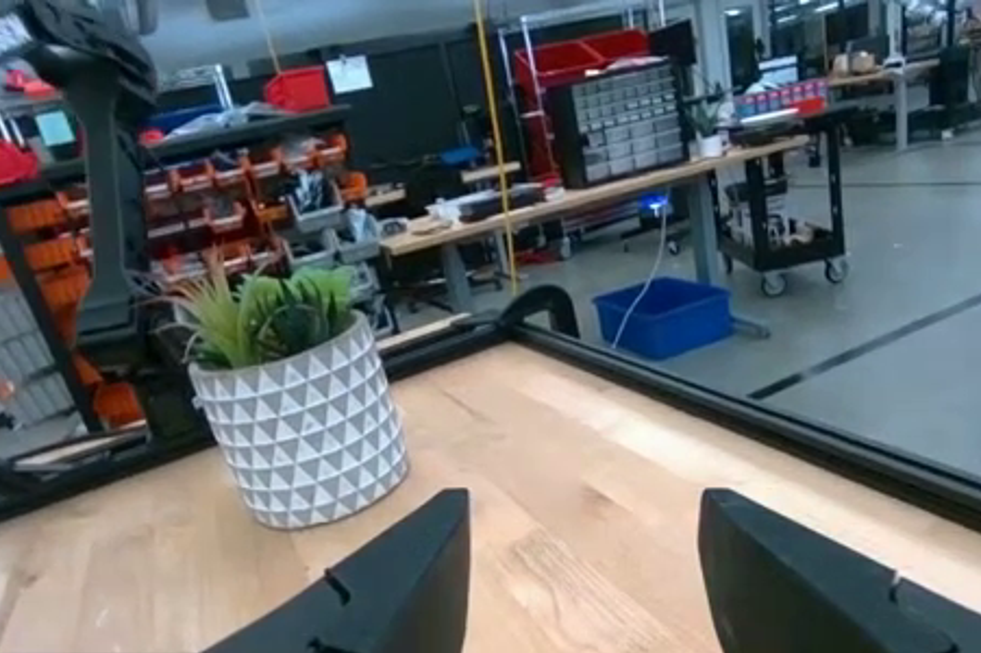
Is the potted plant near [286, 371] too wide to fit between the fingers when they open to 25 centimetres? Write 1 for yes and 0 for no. 0
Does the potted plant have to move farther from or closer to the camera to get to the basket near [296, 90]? farther
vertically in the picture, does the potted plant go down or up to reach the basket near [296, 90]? up
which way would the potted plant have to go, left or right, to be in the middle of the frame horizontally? right
